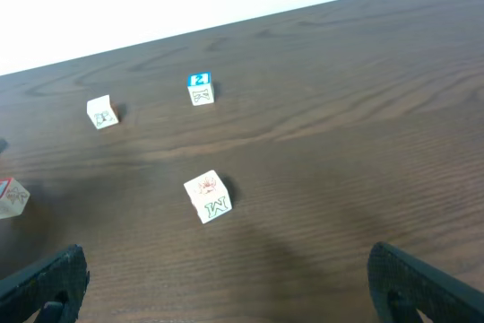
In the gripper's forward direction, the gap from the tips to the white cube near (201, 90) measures twelve inches.
